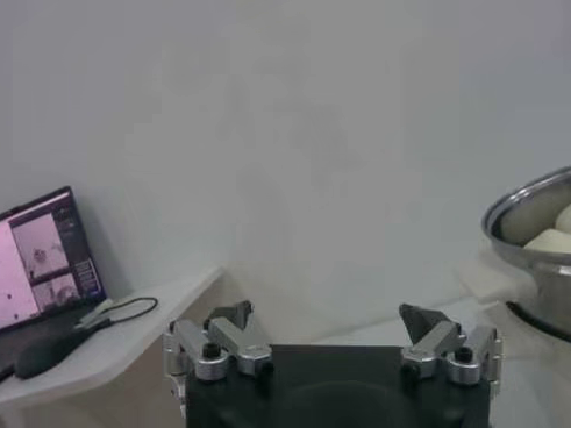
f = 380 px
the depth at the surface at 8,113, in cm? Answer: 82.6 cm
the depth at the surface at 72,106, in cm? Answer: 78.9 cm
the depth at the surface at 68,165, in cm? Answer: 81.6 cm
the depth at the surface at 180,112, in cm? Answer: 74.1 cm
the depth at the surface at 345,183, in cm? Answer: 69.3 cm
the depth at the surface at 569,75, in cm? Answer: 56.8 cm
